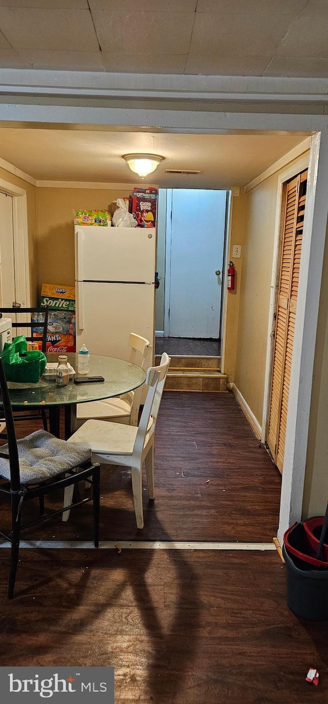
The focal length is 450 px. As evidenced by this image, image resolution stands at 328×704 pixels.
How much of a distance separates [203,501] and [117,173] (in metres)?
2.88

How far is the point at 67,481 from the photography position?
1.96 meters

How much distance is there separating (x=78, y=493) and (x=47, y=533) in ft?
1.28

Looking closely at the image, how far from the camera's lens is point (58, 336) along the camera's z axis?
449 centimetres

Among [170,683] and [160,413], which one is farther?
[160,413]

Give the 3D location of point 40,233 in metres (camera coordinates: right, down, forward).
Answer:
(-1.27, -1.22, 4.59)

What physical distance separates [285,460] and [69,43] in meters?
1.92

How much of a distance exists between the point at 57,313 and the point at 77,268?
0.74 meters

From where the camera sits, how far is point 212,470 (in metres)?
3.02

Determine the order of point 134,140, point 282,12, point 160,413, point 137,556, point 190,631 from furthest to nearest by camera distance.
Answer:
1. point 160,413
2. point 134,140
3. point 137,556
4. point 190,631
5. point 282,12

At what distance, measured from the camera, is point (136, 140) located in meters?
2.71

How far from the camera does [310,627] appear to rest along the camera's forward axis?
5.77ft

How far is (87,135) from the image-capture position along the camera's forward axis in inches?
103

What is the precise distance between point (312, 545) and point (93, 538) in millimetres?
1057

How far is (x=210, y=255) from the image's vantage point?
5887mm

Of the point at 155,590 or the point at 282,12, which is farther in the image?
the point at 155,590

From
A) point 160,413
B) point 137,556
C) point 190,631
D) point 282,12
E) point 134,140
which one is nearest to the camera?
point 282,12

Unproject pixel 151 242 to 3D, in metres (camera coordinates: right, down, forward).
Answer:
(-0.11, -0.96, 3.90)

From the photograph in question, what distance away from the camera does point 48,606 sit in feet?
5.90

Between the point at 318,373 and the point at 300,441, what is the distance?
0.33 m

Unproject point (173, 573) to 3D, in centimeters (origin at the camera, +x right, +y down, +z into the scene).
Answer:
(5, 100, 202)

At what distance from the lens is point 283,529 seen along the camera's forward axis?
217 centimetres

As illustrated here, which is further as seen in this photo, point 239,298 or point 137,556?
point 239,298
